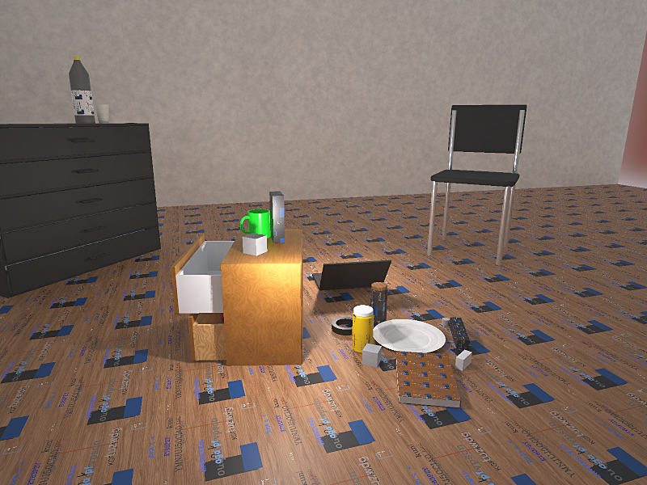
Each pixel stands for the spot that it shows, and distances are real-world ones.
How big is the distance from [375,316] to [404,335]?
0.446 feet

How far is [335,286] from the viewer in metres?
2.02

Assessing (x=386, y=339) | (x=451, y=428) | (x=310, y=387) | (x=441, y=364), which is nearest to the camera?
(x=451, y=428)

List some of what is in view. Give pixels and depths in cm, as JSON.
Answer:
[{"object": "cube", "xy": [255, 244], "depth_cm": 138.5}, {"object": "mug", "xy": [257, 222], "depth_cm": 156.7}, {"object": "book", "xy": [426, 380], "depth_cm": 129.0}, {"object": "plate", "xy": [408, 335], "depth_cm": 159.7}]

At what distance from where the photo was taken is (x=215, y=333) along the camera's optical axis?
139.0 centimetres

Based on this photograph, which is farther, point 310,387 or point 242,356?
point 242,356

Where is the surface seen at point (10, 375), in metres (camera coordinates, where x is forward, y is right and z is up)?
(1.342, -0.958, -0.408)

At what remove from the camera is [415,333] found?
161.5 cm

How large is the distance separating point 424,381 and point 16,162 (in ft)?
6.10

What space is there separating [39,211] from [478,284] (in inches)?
81.12

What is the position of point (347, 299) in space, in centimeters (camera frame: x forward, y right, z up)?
(192.6, 10.5, -25.1)

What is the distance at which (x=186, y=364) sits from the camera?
141.1cm

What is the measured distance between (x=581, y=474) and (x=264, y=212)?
120.6 cm

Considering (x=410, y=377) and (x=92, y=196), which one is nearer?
(x=410, y=377)

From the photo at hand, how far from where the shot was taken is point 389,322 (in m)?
1.68

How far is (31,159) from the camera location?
75.84 inches

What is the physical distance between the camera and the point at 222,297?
135.8 centimetres

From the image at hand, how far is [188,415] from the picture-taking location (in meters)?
1.17
